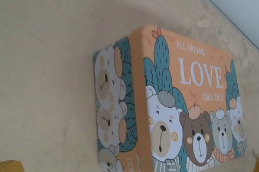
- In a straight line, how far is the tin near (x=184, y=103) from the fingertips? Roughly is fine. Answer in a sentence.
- From the fingertips, the distance to the tin near (x=184, y=103) comes to 12 cm.
